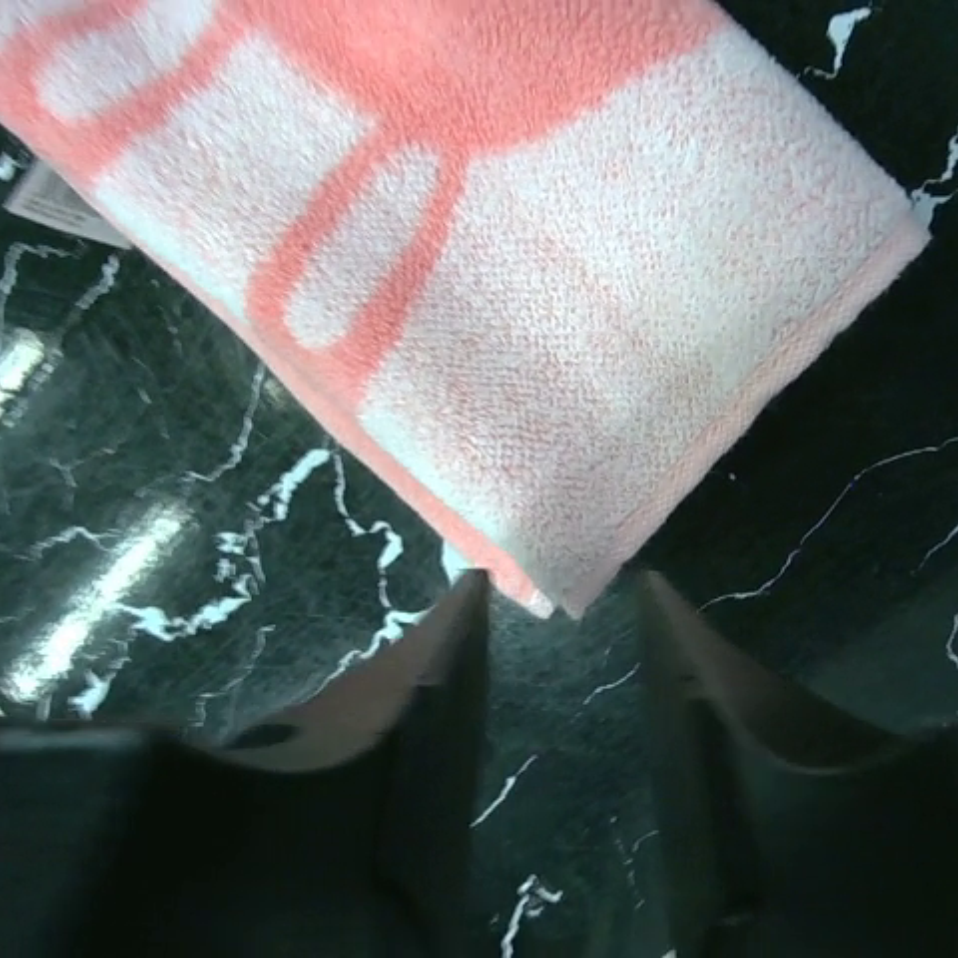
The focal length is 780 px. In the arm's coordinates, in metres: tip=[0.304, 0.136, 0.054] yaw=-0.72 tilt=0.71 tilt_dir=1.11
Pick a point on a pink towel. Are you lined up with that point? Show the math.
Pink towel: at (533, 240)
Going straight down, the gripper lands at: (577, 567)
Error right in the picture ≈ -0.011 m
Error up in the picture ≈ 0.067 m
Picture right, in the arm's axes = (cos(yaw), sin(yaw)) = (cos(-0.72), sin(-0.72)) = (0.752, -0.659)
Picture up, in the arm's axes = (-sin(yaw), cos(yaw)) = (0.659, 0.752)
Move = error right × picture right + error up × picture up = -0.011 × (0.752, -0.659) + 0.067 × (0.659, 0.752) = (0.036, 0.058) m
New position = tip + move = (0.304, 0.136) + (0.036, 0.058) = (0.340, 0.194) m
Length of the move = √(0.036² + 0.058²) = 0.068 m
Lined up (within 0.02 m)? 0.068 ≥ 0.02, so no
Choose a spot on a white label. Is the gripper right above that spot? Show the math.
White label: at (46, 200)
Going straight down, the gripper lands at: (577, 567)
Error right in the picture ≈ -0.150 m
Error up in the picture ≈ 0.085 m
Picture right, in the arm's axes = (cos(yaw), sin(yaw)) = (cos(-0.72), sin(-0.72)) = (0.752, -0.659)
Picture up, in the arm's axes = (-sin(yaw), cos(yaw)) = (0.659, 0.752)
Move = error right × picture right + error up × picture up = -0.150 × (0.752, -0.659) + 0.085 × (0.659, 0.752) = (-0.057, 0.163) m
New position = tip + move = (0.304, 0.136) + (-0.057, 0.163) = (0.247, 0.299) m
Length of the move = √((-0.057)² + 0.163²) = 0.173 m
Lined up (within 0.02 m)? 0.173 ≥ 0.02, so no
